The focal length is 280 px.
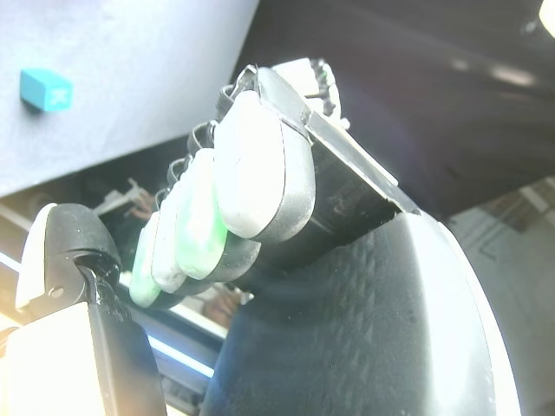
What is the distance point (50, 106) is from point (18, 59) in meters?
0.04

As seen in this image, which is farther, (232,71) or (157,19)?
(232,71)

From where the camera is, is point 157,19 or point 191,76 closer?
point 157,19

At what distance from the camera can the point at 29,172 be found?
0.33 metres

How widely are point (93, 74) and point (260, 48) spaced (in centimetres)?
42.2

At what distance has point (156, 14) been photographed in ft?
1.22

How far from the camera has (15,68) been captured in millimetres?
252

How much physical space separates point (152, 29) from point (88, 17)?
0.346 ft

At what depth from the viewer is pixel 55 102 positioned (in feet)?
0.90

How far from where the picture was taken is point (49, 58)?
0.28 metres

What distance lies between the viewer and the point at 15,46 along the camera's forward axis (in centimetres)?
24.1

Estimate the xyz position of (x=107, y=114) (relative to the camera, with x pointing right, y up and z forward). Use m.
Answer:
(-0.265, 0.144, 0.399)

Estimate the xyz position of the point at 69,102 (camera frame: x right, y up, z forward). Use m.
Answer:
(-0.232, 0.118, 0.287)

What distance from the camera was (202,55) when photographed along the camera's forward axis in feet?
1.76

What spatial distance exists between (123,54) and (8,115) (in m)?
0.16

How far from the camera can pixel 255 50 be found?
2.176 ft

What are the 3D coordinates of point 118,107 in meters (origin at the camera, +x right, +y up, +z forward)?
(-0.257, 0.160, 0.410)

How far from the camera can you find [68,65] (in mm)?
302

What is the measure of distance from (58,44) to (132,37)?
0.344ft

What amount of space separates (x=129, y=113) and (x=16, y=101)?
177 millimetres
